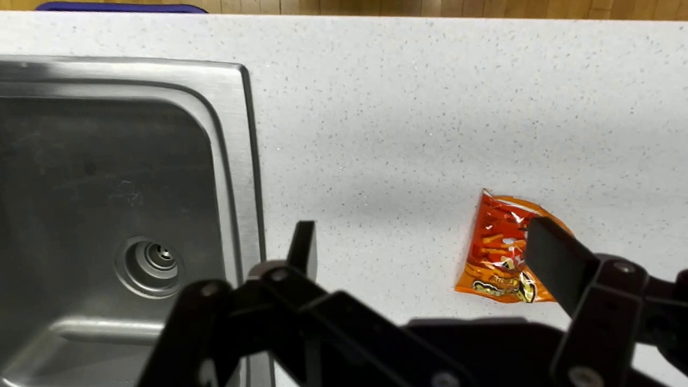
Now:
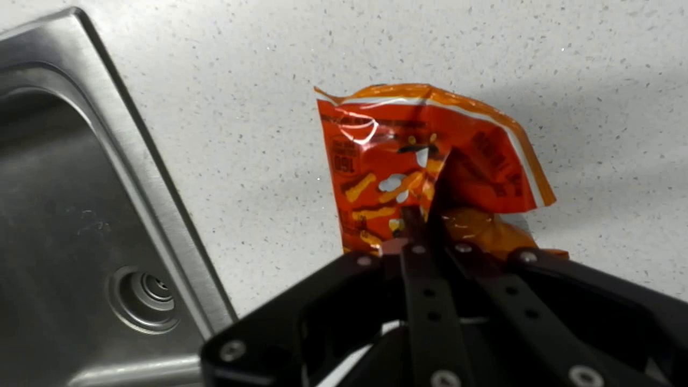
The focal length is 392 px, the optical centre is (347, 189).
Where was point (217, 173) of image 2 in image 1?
[300, 208]
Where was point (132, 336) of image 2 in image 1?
[123, 295]
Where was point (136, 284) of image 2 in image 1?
[139, 250]
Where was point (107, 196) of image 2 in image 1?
[152, 175]
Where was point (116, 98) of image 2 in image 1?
[245, 135]
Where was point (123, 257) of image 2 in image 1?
[145, 228]
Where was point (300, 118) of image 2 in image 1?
[378, 190]
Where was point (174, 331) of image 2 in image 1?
[168, 299]
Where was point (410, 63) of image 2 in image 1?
[467, 180]
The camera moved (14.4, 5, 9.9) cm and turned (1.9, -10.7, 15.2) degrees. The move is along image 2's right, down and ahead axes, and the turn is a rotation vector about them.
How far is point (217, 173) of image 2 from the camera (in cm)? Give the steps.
Match in image 1: (300, 208)
Lens distortion: small
Corrected for the turn = (300, 208) rotated by (-1.9, 10.7, -15.2) degrees = (381, 223)
Parallax in x = 381 - 217 = 164 px
Pixels from centre = 381 - 347 = 34 px
Depth = (focal length * move right - pixels from centre * move ahead) / parallax = (392 * 14.4 - 34 * 9.9) / 164 = (5644.8 - 336.6) / 164 = 5308.2 / 164 = 32.4 cm
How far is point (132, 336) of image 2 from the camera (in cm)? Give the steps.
Match in image 1: (123, 295)
Lens distortion: small
Corrected for the turn = (123, 295) rotated by (-1.9, 10.7, -15.2) degrees = (243, 343)
Parallax in x = 243 - 132 = 111 px
Pixels from centre = 243 - 347 = -104 px
Depth = (focal length * move right - pixels from centre * move ahead) / parallax = (392 * 14.4 - (-104) * 9.9) / 111 = (5644.8 - (-1029.6)) / 111 = 6674.4 / 111 = 60.1 cm
